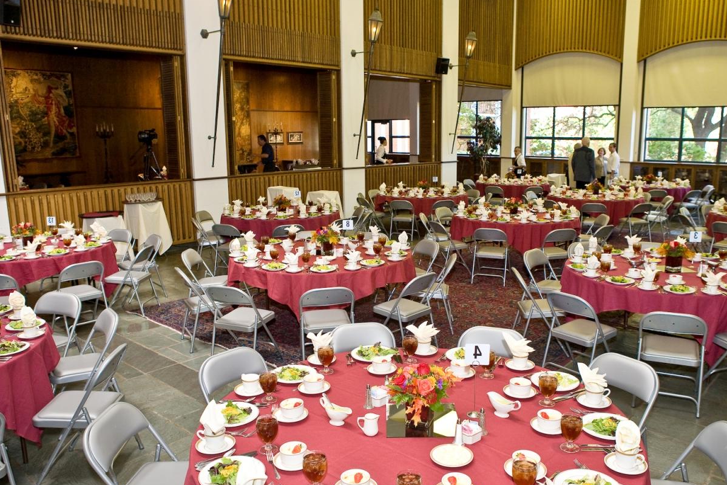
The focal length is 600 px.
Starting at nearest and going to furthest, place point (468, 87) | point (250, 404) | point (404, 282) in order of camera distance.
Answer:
point (250, 404) < point (404, 282) < point (468, 87)

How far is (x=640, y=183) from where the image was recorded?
503 inches

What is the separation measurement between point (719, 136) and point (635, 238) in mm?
11114

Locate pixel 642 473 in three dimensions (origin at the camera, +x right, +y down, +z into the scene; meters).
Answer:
(1.11, 0.92, 2.31)

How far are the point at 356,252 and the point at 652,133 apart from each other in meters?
13.5

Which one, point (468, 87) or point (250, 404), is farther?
point (468, 87)

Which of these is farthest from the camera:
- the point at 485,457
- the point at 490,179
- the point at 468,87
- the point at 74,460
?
the point at 468,87

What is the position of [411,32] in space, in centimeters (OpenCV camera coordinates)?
(124, -535, 1539)

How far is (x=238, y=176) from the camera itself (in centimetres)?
1216

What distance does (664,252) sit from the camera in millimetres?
5580

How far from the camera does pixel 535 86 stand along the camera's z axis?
1851 centimetres

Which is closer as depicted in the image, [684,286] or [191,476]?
[191,476]

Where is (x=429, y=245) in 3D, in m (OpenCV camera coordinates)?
(0.76, 0.04, 6.86)

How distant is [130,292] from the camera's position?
815 cm

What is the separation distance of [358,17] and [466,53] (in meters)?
2.71

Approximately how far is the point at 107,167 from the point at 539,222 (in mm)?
9703

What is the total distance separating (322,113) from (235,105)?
8.36ft

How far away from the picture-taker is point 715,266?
18.8 feet

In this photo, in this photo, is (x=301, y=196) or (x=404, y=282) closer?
(x=404, y=282)

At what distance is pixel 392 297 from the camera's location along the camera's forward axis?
6685 mm

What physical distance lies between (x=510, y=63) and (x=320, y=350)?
56.7 ft

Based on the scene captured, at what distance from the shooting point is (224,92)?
38.3 ft

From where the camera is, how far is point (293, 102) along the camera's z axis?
54.6 feet
